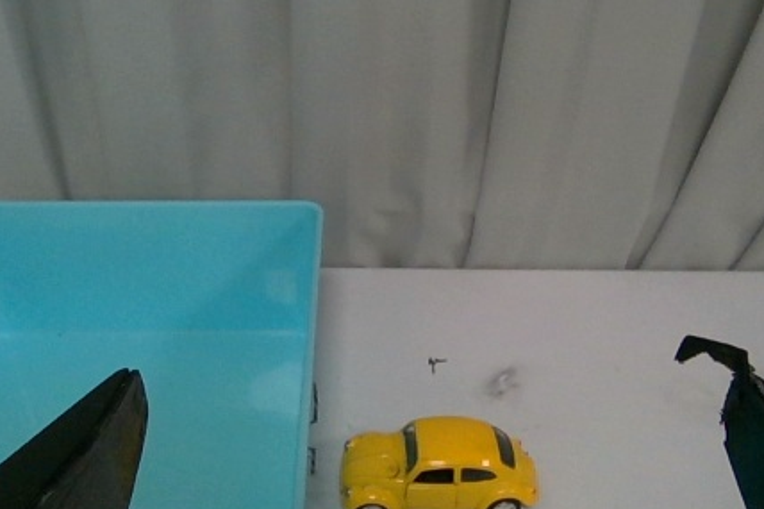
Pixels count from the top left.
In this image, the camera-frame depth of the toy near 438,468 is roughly thirty-six centimetres.
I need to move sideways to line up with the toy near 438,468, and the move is three centimetres to the right.
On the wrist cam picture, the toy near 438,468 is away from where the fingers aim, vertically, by twenty-two centimetres down.
